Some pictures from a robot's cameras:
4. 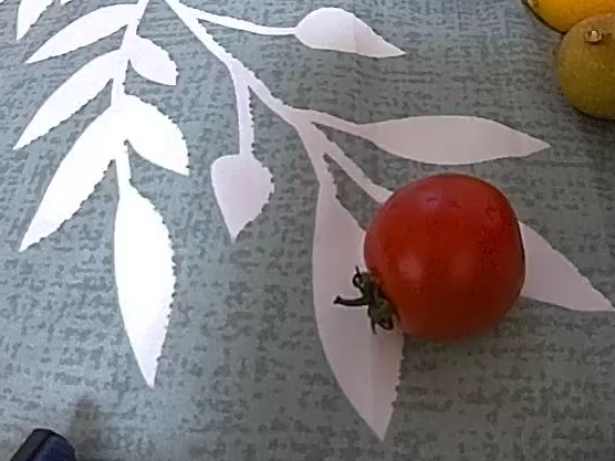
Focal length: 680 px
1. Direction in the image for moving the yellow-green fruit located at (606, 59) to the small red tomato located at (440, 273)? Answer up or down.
down
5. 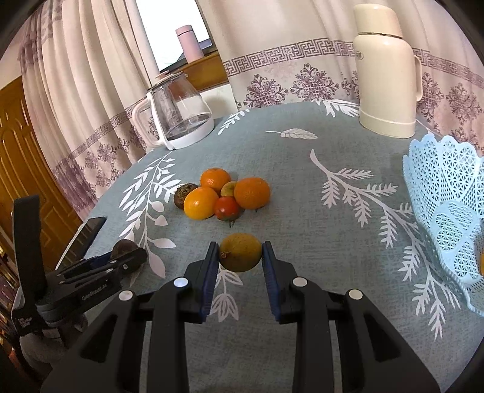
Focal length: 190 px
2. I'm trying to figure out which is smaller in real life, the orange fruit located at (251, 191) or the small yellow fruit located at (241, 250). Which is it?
the small yellow fruit
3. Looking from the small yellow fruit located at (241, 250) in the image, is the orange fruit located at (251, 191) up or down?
up
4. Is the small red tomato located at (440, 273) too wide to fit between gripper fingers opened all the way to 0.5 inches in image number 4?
yes
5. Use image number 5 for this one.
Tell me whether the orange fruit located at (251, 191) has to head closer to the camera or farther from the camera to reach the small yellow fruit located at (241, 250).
closer
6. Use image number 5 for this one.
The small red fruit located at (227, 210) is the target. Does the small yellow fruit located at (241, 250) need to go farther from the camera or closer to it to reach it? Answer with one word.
farther
